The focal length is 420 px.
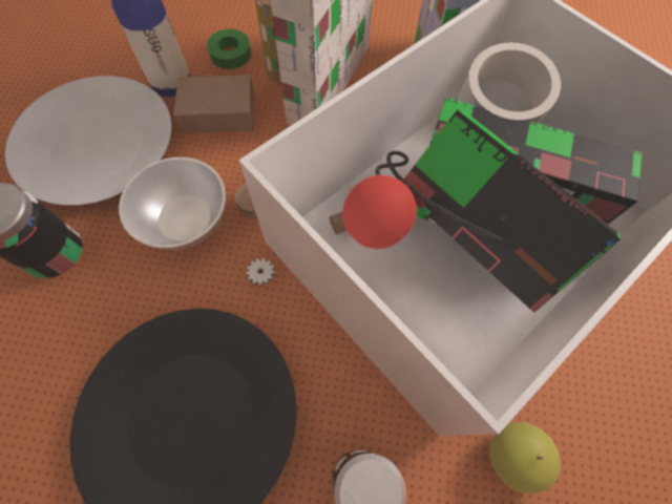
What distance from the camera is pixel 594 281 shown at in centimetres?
43.0

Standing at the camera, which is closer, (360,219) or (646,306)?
(360,219)

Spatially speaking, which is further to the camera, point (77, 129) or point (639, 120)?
point (77, 129)

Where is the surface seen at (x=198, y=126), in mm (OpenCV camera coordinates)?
(-191, -175, 587)

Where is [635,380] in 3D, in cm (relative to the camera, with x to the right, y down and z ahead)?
(33.5, 14.4, 47.1)

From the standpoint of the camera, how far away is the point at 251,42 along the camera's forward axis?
67.5 cm

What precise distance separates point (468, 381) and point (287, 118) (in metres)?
0.418

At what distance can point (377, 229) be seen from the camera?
0.393 m

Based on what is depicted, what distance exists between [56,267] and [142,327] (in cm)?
13.1

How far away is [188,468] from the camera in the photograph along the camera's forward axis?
1.391ft

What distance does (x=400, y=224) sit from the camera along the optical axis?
0.396 m

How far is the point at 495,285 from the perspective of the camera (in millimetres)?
511

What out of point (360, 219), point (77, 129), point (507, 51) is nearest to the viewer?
point (360, 219)

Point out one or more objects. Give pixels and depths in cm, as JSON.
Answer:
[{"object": "box", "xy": [214, 104], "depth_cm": 57.2}, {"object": "gear", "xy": [257, 268], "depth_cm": 50.8}]

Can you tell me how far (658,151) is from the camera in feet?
1.592

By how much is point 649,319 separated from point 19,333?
0.733 meters

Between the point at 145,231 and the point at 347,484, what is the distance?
14.64 inches

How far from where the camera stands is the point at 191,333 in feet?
1.547
